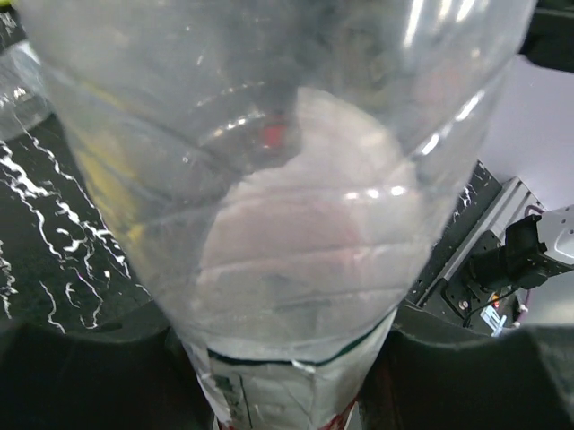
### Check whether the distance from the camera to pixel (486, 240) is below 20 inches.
no

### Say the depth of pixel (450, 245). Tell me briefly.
Relative to the camera, pixel (450, 245) sits at a depth of 24.3 inches.

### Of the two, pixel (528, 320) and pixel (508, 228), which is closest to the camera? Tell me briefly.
Weighing pixel (528, 320) against pixel (508, 228) for camera distance, the nearer is pixel (508, 228).

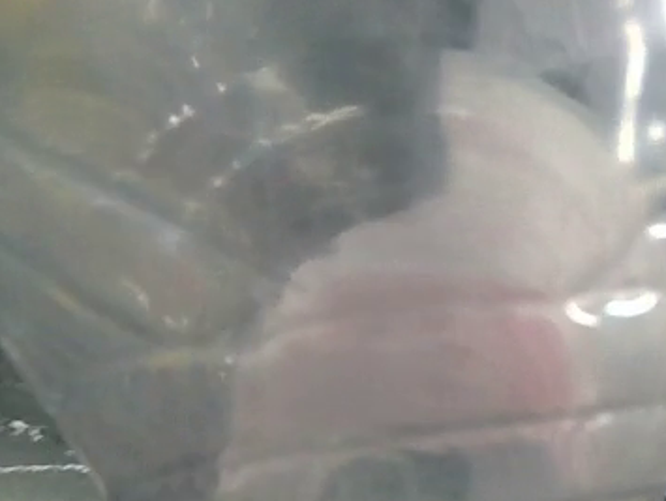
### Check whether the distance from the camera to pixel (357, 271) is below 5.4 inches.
yes

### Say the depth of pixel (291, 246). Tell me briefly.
Relative to the camera, pixel (291, 246) sits at a depth of 2.3 inches.

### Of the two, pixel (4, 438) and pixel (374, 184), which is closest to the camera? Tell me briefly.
Weighing pixel (4, 438) against pixel (374, 184) for camera distance, the nearer is pixel (374, 184).

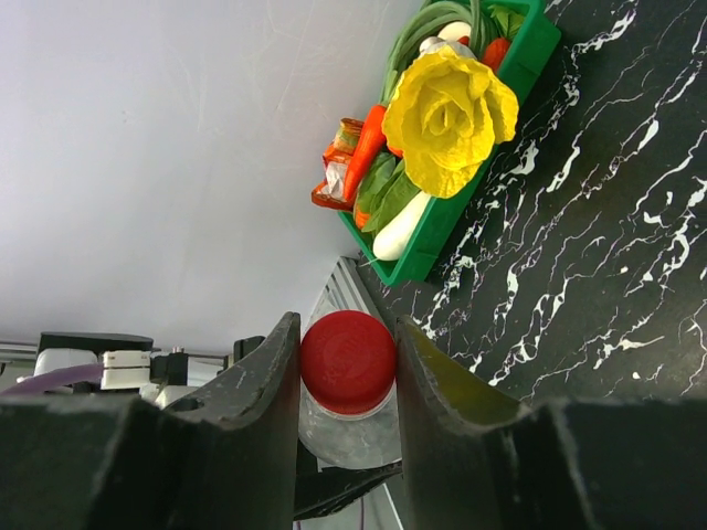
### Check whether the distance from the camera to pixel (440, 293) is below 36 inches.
yes

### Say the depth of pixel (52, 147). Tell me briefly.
Relative to the camera, pixel (52, 147) sits at a depth of 23.5 inches.

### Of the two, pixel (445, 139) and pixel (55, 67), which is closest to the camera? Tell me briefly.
Weighing pixel (445, 139) against pixel (55, 67) for camera distance, the nearer is pixel (445, 139).

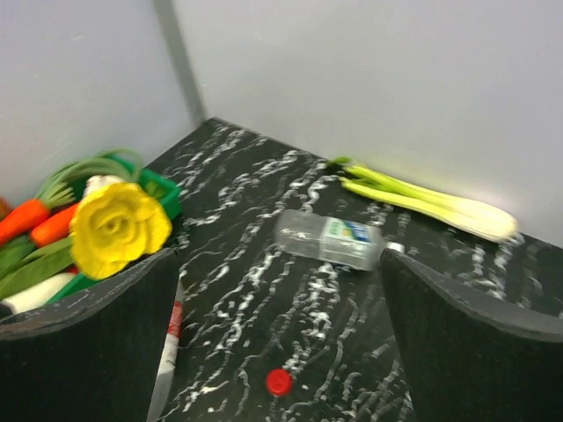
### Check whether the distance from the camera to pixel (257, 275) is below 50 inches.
yes

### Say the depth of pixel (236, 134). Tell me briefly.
Relative to the camera, pixel (236, 134) sits at a depth of 33.3 inches.

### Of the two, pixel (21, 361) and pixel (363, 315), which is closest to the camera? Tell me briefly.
Weighing pixel (21, 361) against pixel (363, 315) for camera distance, the nearer is pixel (21, 361).

